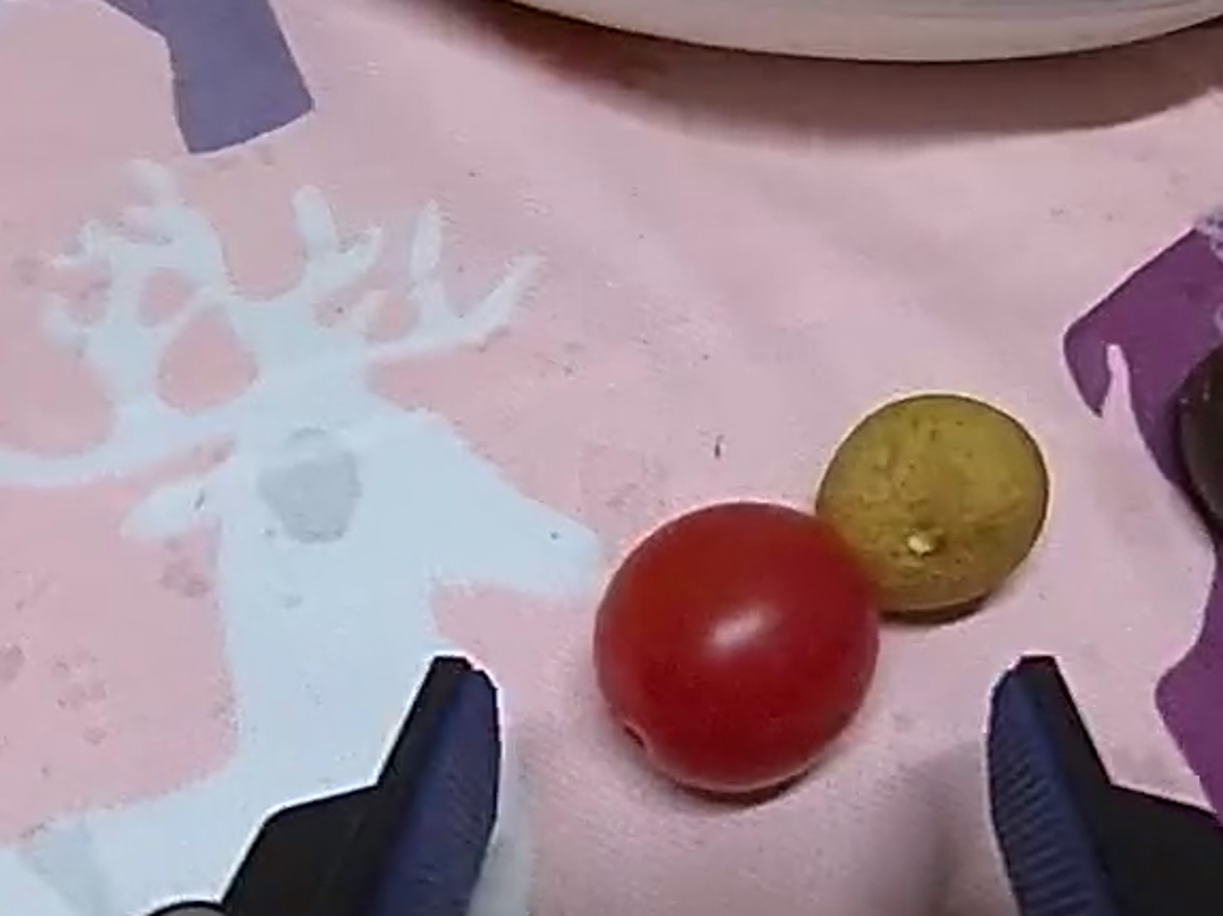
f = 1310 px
Question: If this photo were printed on thin paper and viewed through the back against a light, would the yellow-brown longan seen at 934,505 appear to the left or right of the red tomato seen at 734,644?
[A] right
[B] left
Answer: B

Question: True or false: from the camera, it is false that the yellow-brown longan seen at 934,505 is right of the red tomato seen at 734,644?
[A] true
[B] false
Answer: B

Question: If this image loads line by line from the bottom up, which of the red tomato seen at 734,644 or the yellow-brown longan seen at 934,505 appears on screen first?
[A] the red tomato
[B] the yellow-brown longan
Answer: A

